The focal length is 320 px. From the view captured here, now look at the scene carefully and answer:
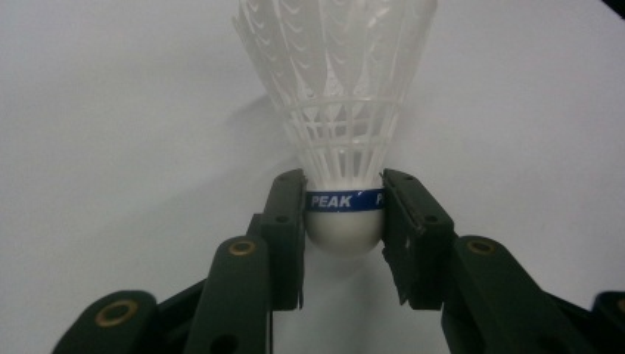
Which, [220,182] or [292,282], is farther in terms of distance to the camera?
[220,182]

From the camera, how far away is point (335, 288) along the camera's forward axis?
118mm

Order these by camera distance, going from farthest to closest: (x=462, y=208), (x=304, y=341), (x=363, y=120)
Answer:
1. (x=462, y=208)
2. (x=304, y=341)
3. (x=363, y=120)

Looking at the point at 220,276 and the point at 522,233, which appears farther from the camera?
the point at 522,233

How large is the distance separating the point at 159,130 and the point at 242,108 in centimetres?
3.4

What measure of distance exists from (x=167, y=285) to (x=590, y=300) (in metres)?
0.176

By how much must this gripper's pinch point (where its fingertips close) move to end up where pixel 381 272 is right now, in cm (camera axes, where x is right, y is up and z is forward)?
(1.7, -2.9, 1.0)

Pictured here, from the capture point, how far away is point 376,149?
87 millimetres

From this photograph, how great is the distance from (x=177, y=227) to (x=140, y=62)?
7.4 cm

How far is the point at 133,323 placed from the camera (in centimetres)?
5.3

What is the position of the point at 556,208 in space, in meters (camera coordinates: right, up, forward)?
(0.120, -0.015, 0.156)

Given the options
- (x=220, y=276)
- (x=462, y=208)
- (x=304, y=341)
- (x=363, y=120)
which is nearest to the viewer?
(x=220, y=276)

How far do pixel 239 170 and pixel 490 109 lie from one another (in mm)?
137

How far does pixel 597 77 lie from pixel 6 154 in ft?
1.017

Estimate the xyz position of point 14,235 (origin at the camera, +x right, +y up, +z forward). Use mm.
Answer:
(-95, -18, 101)

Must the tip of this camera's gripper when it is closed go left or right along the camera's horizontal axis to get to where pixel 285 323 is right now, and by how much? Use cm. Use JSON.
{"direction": "left", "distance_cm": 1.9}

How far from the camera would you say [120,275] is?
0.104 metres

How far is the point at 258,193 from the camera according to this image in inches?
4.91

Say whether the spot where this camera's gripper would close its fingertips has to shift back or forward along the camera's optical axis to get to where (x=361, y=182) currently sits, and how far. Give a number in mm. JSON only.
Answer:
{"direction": "back", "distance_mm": 25}

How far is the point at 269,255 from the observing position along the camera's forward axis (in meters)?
0.067

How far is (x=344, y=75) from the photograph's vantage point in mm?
78

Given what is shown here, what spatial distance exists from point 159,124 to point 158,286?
0.202 ft

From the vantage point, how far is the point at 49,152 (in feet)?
0.370

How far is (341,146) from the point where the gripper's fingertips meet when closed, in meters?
0.034

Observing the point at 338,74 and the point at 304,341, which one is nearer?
the point at 338,74

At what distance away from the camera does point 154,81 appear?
0.133 metres

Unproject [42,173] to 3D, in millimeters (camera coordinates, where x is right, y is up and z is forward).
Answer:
(-94, 1, 110)
